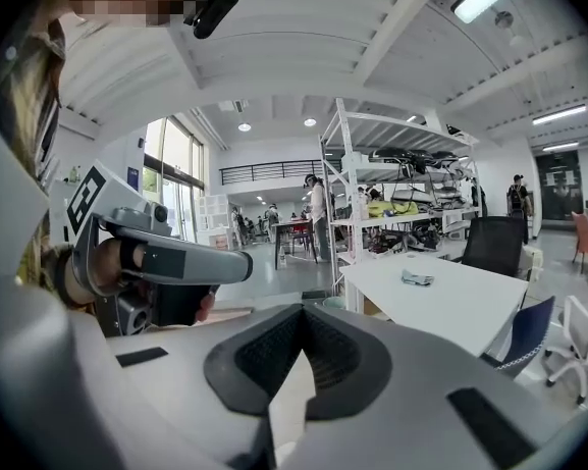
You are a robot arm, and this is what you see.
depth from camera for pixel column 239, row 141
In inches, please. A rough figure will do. 269
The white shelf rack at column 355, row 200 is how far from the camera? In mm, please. 1008
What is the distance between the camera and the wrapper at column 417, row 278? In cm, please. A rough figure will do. 58
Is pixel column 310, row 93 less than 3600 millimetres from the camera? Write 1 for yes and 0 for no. 1
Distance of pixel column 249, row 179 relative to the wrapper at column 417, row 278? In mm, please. 7435
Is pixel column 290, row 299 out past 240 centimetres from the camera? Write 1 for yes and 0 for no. 0
